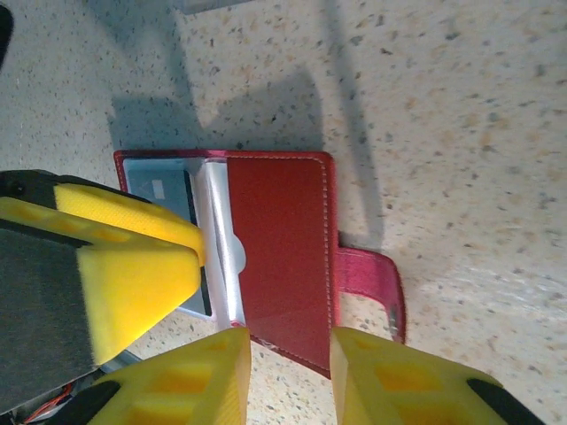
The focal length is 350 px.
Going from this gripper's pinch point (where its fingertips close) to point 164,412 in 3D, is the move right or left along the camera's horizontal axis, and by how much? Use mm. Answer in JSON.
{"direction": "left", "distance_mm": 22}

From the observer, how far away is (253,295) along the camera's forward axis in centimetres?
17.8

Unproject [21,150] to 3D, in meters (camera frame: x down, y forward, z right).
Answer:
(-0.062, 0.325, -0.249)

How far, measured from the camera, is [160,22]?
0.570 ft

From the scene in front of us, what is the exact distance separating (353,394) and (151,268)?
69 mm

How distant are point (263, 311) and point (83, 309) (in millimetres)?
98

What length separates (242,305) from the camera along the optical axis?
186 mm

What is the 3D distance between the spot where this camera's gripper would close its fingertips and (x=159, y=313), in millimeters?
44

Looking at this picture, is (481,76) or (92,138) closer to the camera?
(481,76)

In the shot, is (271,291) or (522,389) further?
(271,291)

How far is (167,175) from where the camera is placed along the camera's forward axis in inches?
7.32

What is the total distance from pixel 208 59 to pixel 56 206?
9.3cm

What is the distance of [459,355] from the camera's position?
133 mm

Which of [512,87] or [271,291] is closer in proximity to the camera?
[512,87]

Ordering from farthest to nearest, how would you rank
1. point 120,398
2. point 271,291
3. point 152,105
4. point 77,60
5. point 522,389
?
point 77,60, point 152,105, point 271,291, point 522,389, point 120,398

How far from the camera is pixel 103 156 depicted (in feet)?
0.79

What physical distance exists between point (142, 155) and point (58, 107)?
113 millimetres

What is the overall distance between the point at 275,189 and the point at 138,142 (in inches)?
4.39

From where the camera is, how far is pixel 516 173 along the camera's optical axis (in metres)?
0.11

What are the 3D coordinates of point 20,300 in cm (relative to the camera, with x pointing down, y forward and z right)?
(2.2, 8.9, -6.9)

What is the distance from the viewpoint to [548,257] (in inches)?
4.21

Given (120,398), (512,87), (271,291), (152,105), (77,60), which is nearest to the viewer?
(120,398)

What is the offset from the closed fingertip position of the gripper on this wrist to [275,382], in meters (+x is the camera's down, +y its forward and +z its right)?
(0.062, 0.108, -0.007)

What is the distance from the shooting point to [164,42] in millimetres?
177

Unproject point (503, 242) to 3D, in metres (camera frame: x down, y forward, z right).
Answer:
(0.009, 0.113, 0.072)

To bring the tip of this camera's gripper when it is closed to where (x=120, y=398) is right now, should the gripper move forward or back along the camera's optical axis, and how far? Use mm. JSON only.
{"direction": "back", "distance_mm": 35}

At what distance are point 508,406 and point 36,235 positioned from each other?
0.11 m
